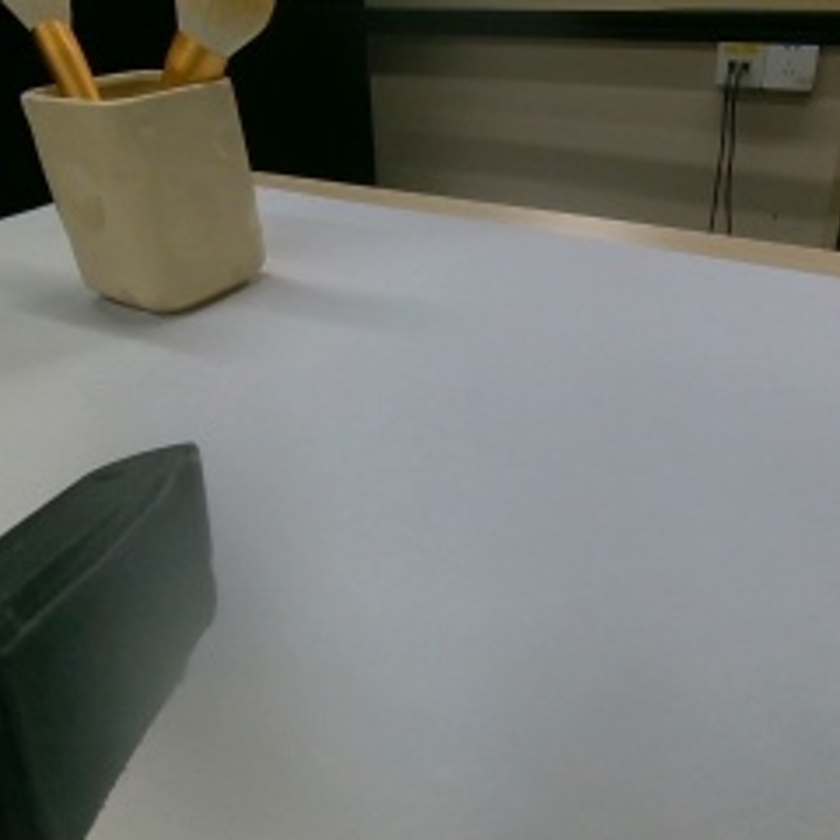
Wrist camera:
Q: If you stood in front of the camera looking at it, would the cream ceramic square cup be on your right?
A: yes
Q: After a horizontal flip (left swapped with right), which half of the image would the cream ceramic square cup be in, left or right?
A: right
